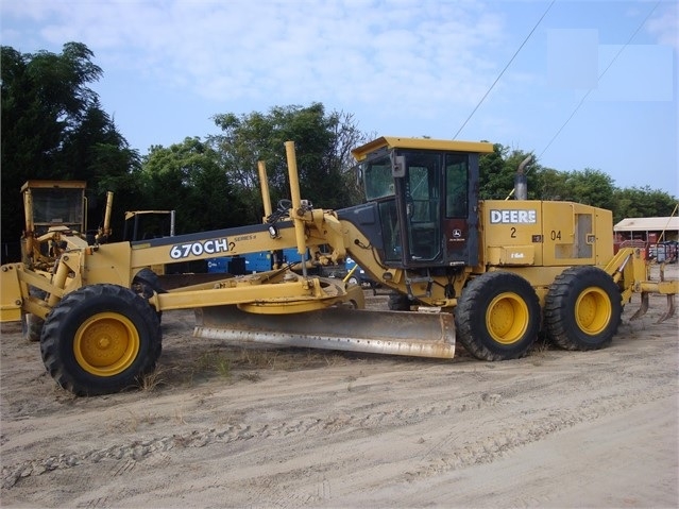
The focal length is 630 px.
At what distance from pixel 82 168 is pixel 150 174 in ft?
12.2

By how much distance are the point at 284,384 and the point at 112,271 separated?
216 centimetres

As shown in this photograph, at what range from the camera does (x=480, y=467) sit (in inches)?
156

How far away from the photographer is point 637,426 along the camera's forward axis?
15.5 ft

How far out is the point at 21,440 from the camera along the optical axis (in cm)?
454

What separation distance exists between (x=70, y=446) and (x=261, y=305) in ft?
9.25

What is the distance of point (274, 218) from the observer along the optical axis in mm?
7344

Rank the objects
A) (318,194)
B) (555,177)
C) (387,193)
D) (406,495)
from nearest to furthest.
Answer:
(406,495) < (387,193) < (318,194) < (555,177)

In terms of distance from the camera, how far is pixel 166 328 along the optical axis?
10.1 meters

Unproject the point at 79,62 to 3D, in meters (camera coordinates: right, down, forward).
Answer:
(-7.58, -5.60, 18.27)

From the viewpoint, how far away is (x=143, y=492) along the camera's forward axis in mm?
3635

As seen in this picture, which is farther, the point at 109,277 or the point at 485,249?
the point at 485,249

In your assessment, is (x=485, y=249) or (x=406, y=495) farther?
(x=485, y=249)

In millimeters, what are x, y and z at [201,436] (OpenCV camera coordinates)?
(-1002, 1318, 4547)

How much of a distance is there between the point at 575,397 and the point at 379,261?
304 centimetres

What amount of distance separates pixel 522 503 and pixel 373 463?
0.97 meters

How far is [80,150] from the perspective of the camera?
18391 millimetres

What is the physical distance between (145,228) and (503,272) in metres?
11.8

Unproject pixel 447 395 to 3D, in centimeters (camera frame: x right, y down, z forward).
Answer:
(97, 127, 562)

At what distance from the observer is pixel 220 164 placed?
24750 mm

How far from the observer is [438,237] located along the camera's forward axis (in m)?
7.66

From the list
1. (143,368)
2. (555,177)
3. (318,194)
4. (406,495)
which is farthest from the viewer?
(555,177)
